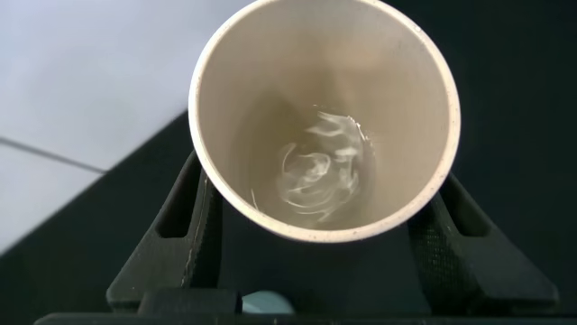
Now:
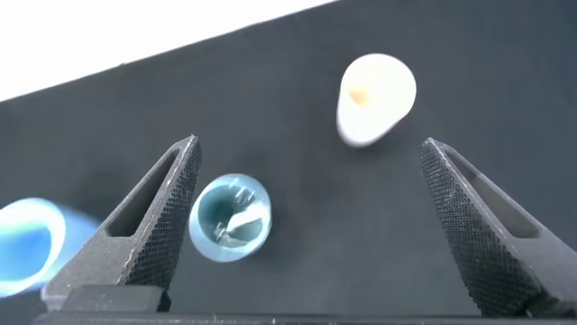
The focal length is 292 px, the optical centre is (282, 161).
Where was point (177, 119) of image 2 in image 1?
hidden
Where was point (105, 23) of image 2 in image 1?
[57, 149]
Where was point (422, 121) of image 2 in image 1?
hidden
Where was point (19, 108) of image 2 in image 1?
[15, 253]
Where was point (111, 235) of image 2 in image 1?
on the gripper
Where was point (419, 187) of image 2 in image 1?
hidden
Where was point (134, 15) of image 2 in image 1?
[83, 130]
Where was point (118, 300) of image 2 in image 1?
on the gripper
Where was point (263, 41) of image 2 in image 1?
hidden
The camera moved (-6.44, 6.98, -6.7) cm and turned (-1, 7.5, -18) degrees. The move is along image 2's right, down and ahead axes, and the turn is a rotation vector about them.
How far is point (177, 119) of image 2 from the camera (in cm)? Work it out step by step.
Same point in image 1: hidden, so can't triangulate
Depth by eye ≈ 40.9 cm
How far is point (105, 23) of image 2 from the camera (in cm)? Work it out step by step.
Same point in image 1: (57, 149)
Lens distortion: small
Corrected for the turn = (57, 149) rotated by (1, -7.5, 18) degrees = (7, 58)
Parallax in x = 7 - 105 = -98 px
Pixels from centre = 7 - 282 = -275 px
Depth = (focal length · move right - pixels from centre · move ahead) / parallax = (292 · (-6.44) - (-275) · (-6.7)) / (-98) = (-1880.48 - 1842.5) / (-98) = -3722.98 / (-98) = 38.0 cm
